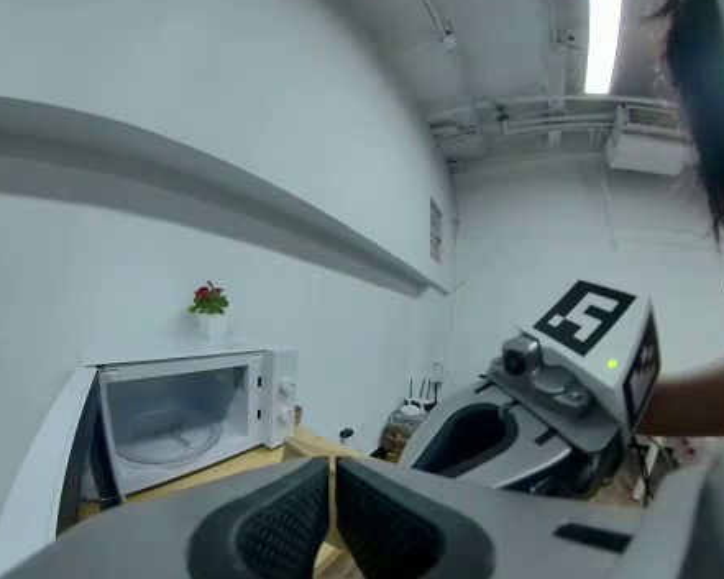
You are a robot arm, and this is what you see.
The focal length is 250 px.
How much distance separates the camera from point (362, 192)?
1.234 m

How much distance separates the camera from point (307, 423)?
1.058 m

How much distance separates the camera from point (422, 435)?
0.156 m

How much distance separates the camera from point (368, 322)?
1.563 m

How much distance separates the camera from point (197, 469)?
0.356 m

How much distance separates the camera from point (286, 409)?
0.526 m

